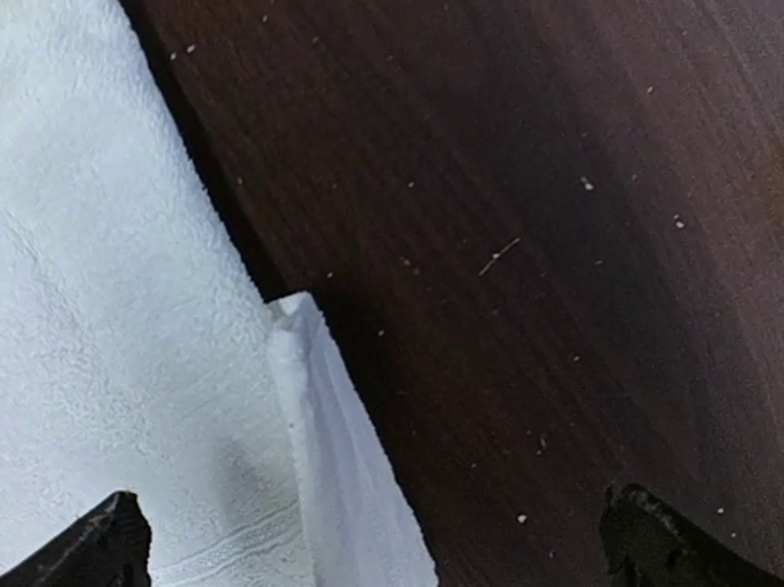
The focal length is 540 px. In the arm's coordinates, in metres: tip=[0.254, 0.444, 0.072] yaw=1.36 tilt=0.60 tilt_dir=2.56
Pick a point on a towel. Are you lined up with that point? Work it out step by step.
Towel: at (70, 343)
Where the gripper would land if lowered vertically: (355, 495)
Error right in the image ~ -0.072 m
Error up in the image ~ 0.034 m
Image right, in the arm's axes = (cos(yaw), sin(yaw)) = (cos(1.36), sin(1.36)) = (0.209, 0.978)
Image up, in the arm's axes = (-sin(yaw), cos(yaw)) = (-0.978, 0.209)
Move = error right * image right + error up * image up = -0.072 * (0.209, 0.978) + 0.034 * (-0.978, 0.209) = (-0.048, -0.063) m
Goal = tip + move = (0.254, 0.444) + (-0.048, -0.063) = (0.206, 0.381) m
Distance to move = sqrt((-0.048)**2 + (-0.063)**2) = 0.079 m
Lined up (within 0.02 m)? 0.079 >= 0.02, so no
